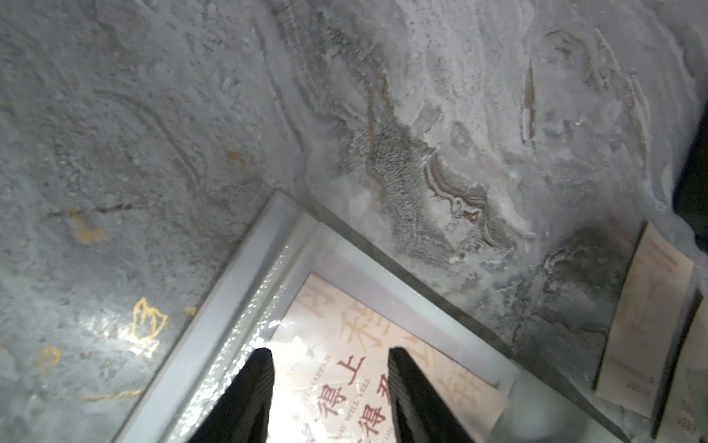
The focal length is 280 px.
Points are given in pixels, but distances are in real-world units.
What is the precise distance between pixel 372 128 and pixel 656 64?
11.14 inches

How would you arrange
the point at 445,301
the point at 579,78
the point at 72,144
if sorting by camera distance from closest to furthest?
the point at 72,144, the point at 445,301, the point at 579,78

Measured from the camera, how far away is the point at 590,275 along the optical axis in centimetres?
23.4

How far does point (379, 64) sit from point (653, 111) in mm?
267

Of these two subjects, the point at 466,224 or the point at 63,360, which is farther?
the point at 466,224

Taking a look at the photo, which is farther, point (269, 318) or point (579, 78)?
point (579, 78)

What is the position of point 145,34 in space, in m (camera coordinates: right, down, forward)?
(-0.085, -0.071, 0.104)

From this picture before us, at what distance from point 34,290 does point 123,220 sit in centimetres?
3.8

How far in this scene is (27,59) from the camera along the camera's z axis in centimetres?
9.0

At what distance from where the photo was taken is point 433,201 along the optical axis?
0.168 metres

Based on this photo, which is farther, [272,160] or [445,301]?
[445,301]

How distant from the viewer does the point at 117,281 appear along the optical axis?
0.352 feet

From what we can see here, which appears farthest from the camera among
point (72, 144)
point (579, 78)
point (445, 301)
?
point (579, 78)

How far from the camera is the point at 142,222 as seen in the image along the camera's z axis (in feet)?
0.358

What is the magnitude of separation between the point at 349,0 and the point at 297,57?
4.1 cm

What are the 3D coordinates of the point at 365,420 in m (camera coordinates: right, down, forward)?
(0.005, 0.096, 0.149)

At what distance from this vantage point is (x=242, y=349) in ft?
0.402

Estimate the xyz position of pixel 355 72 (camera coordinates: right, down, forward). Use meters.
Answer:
(0.000, -0.073, 0.142)

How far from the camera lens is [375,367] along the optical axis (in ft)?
0.489

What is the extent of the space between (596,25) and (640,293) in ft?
0.698

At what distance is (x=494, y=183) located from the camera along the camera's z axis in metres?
0.187

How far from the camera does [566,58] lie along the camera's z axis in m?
0.207

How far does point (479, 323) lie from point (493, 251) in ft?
0.146
